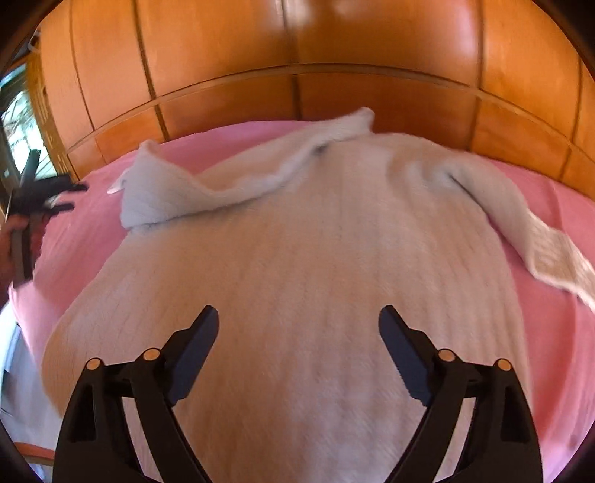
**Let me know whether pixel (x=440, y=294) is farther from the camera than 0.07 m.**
Yep.

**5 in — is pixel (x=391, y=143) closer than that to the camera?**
Nope.

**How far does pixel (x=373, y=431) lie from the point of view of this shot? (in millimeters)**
About 91 mm.

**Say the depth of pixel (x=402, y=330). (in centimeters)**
About 8.2 cm.

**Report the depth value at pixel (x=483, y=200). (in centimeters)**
Roughly 19.0 cm.

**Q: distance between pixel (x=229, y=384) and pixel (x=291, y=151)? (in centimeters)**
They're about 26.2 cm apart.

